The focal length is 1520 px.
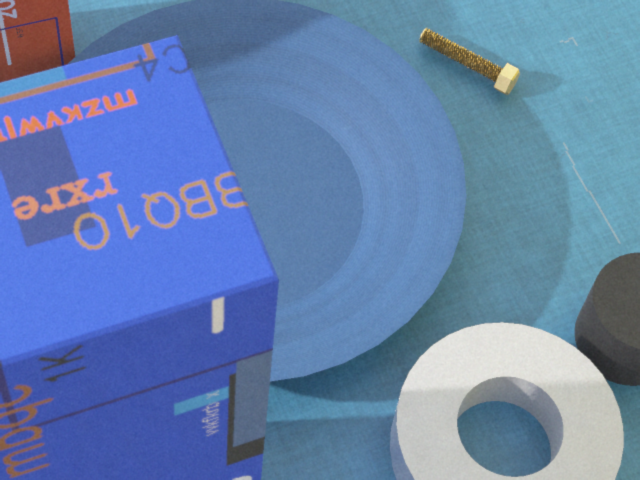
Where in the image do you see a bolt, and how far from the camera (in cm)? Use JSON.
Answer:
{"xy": [472, 61], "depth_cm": 53.0}

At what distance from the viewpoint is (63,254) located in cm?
26.5

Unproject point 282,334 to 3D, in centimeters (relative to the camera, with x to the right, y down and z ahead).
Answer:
(-1.2, 2.9, 46.9)

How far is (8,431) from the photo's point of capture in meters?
0.279

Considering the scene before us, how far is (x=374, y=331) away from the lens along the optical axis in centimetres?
46.2

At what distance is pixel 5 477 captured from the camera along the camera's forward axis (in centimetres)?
29.7

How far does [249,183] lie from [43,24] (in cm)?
8.5

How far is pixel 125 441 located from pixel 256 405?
0.028 metres

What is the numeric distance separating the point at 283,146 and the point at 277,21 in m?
0.044

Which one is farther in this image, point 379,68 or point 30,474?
point 379,68

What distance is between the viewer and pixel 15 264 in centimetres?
26.4

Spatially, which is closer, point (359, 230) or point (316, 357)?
point (316, 357)

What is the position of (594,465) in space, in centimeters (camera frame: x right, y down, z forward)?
(8.1, 6.6, 44.6)

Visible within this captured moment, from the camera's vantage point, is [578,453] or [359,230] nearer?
[578,453]

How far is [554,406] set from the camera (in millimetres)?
456

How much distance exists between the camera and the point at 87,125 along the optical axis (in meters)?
0.278

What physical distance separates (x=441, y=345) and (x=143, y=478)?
0.156 meters

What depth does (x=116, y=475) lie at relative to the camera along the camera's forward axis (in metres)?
0.318
